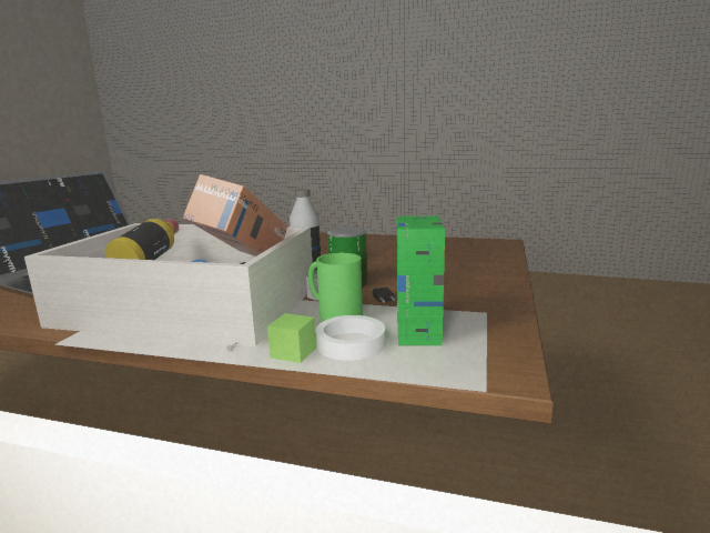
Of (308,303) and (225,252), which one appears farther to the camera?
(225,252)

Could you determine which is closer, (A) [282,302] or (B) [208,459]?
(B) [208,459]

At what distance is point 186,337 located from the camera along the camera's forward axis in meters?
0.708

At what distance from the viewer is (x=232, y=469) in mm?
211

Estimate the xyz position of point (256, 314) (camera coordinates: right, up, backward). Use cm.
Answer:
(-14.1, -6.9, -68.3)

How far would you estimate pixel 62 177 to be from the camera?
3.859ft

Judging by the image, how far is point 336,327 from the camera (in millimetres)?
710

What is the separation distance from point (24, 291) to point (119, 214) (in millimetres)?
384

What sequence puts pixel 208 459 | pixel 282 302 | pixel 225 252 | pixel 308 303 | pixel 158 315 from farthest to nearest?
pixel 225 252 > pixel 308 303 > pixel 282 302 > pixel 158 315 > pixel 208 459

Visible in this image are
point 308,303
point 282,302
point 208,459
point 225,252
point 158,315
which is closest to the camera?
point 208,459

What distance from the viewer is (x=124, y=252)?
76.2cm

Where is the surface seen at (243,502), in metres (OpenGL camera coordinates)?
(-0.047, -0.099, -0.200)

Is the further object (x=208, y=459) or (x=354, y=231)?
(x=354, y=231)

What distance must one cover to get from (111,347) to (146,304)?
0.255 feet

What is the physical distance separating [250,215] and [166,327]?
208 millimetres

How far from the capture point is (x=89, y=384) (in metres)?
1.997

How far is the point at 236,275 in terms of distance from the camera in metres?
0.658

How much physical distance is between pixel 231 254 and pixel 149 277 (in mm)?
251

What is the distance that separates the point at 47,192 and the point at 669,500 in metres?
1.803

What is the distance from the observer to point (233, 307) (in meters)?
0.673

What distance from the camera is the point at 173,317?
0.704m

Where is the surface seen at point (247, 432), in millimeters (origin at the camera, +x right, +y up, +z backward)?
(-372, -576, -1652)

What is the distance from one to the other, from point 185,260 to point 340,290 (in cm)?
40.3
